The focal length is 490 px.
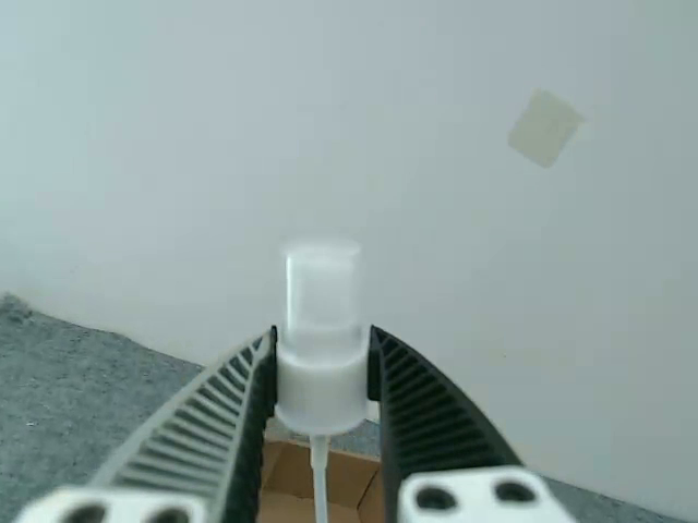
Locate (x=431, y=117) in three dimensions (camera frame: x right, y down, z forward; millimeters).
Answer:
(85, -149, 496)

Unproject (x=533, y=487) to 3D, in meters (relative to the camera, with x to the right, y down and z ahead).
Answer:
(0.028, 0.033, 0.073)

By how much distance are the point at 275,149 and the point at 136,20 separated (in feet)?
0.566

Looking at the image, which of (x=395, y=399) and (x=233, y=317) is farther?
(x=233, y=317)

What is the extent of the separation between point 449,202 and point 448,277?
0.091 metres

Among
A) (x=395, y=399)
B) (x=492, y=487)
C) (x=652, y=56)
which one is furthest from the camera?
(x=652, y=56)

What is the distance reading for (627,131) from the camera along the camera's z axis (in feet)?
1.628

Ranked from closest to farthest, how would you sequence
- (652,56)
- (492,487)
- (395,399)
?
1. (492,487)
2. (395,399)
3. (652,56)

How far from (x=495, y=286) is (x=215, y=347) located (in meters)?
0.343

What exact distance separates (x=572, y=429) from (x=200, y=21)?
649 millimetres

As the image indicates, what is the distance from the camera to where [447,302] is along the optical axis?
1.907 ft

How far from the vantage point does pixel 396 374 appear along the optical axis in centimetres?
10.6

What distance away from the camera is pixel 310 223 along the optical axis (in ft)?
1.772

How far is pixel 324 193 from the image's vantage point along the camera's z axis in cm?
52.7

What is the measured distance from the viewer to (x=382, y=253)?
21.83 inches

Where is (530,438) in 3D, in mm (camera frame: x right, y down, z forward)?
(243, 231, 655)

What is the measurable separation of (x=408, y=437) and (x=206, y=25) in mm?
482

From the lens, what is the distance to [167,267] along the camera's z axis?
21.98 inches

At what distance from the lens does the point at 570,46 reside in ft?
1.530

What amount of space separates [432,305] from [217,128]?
12.22 inches

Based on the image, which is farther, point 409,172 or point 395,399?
point 409,172

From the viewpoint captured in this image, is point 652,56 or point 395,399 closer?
point 395,399

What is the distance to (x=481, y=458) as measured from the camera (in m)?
0.081
